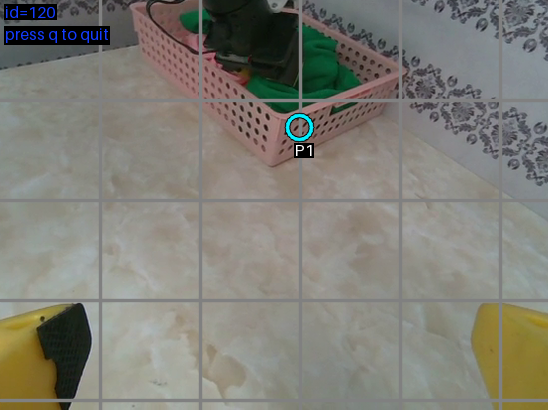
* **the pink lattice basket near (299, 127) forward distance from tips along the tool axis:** 14.1 in
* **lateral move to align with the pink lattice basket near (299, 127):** 0.9 in to the right
